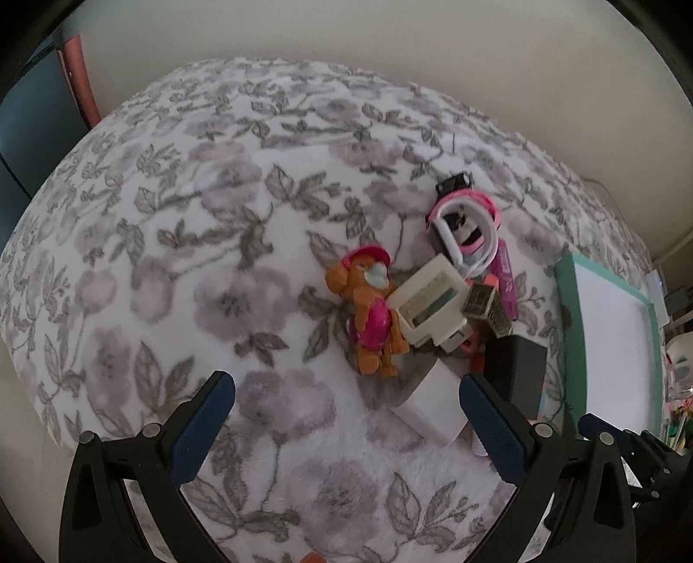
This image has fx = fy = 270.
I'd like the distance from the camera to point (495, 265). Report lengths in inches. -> 8.2 in
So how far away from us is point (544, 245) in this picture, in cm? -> 22.9 cm
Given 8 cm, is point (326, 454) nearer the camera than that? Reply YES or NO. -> NO
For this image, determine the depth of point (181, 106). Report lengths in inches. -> 11.0 in
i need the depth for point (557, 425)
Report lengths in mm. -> 163 mm
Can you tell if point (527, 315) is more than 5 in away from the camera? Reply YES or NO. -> YES
